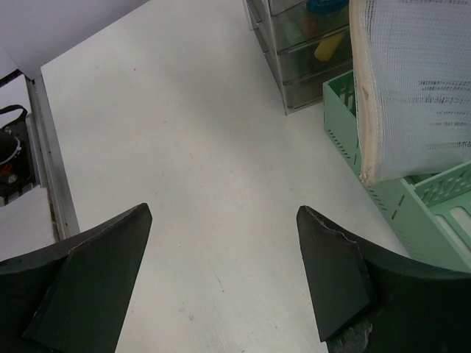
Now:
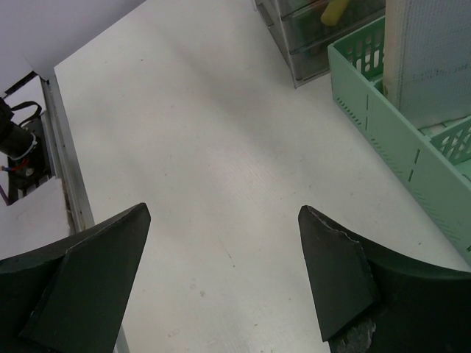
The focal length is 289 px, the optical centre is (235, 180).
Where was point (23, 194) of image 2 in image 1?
[5, 202]
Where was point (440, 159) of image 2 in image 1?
[421, 206]
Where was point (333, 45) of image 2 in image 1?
[327, 83]
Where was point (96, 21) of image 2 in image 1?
[87, 23]
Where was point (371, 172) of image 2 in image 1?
[357, 205]
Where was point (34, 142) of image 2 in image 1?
[18, 147]
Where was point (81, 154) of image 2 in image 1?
[68, 163]
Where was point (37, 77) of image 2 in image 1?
[22, 76]
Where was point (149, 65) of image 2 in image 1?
[142, 75]
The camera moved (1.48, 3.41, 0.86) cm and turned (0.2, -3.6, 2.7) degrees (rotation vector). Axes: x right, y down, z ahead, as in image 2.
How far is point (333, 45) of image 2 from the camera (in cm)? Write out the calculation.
Same point in image 1: (327, 83)
Lens distortion: small
Without the rotation = (327, 83) rotated by (-0.2, 3.6, -2.7) degrees = (343, 77)
Disparity in y = 77 - 45 = 32 px
Pixels from centre = 77 - 180 = -103 px
Depth = (focal length * move down - pixels from centre * move ahead) / disparity = (289 * 3.41 - (-103) * 0.86) / 32 = (985.49 - (-88.58)) / 32 = 1074.07 / 32 = 33.6 cm
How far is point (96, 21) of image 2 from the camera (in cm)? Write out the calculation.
Same point in image 1: (87, 23)
Lens distortion: small
Without the rotation = (87, 23) rotated by (-0.2, 3.6, -2.7) degrees = (103, 35)
Disparity in y = 35 - 21 = 14 px
Pixels from centre = 35 - 180 = -145 px
Depth = (focal length * move down - pixels from centre * move ahead) / disparity = (289 * 3.41 - (-145) * 0.86) / 14 = (985.49 - (-124.7)) / 14 = 1110.19 / 14 = 79.3 cm
